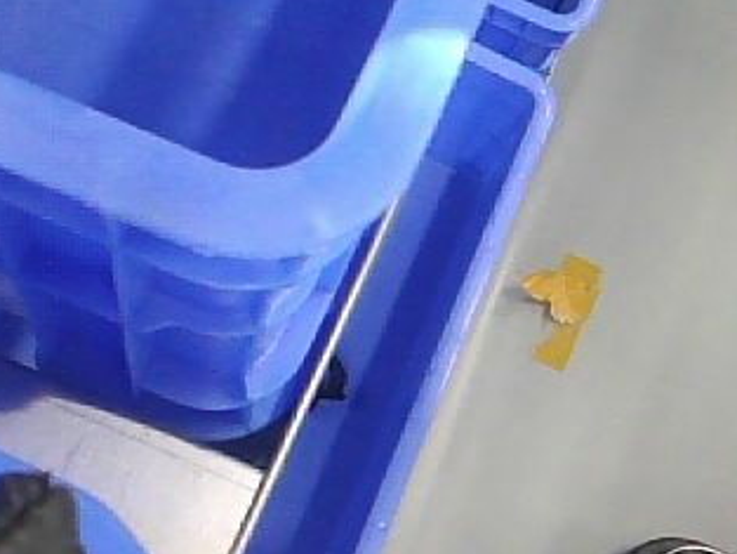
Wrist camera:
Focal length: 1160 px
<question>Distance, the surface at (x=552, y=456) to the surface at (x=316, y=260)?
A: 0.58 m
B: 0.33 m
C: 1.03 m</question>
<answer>C</answer>
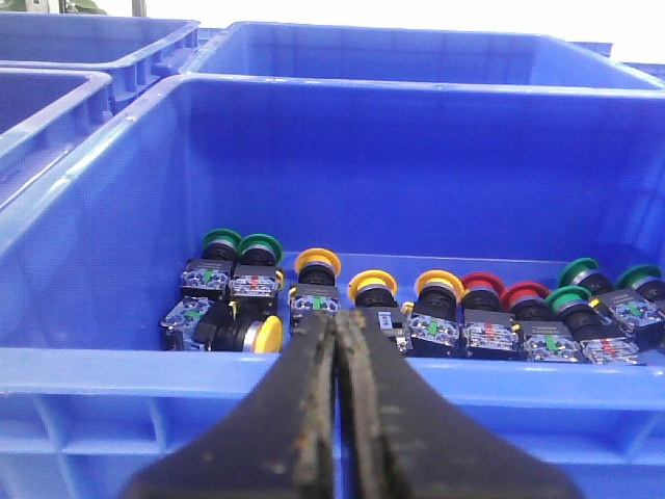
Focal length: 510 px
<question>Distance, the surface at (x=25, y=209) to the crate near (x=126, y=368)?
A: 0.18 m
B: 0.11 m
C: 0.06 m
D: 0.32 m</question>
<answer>B</answer>
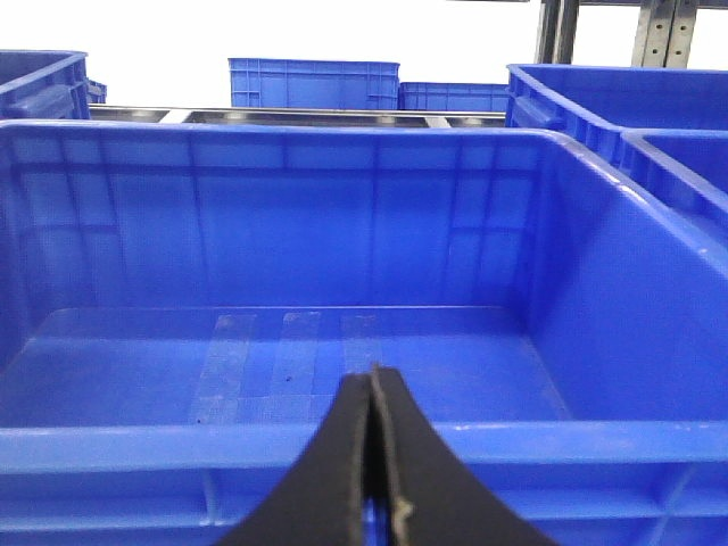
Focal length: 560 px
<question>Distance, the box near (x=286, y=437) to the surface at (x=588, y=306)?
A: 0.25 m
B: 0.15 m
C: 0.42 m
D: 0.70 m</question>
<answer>A</answer>
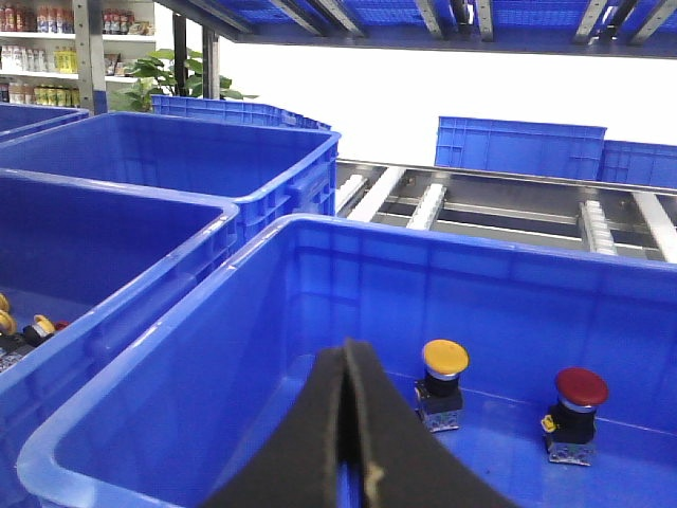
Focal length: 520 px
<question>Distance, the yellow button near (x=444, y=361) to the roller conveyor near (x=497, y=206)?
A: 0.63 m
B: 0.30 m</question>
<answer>A</answer>
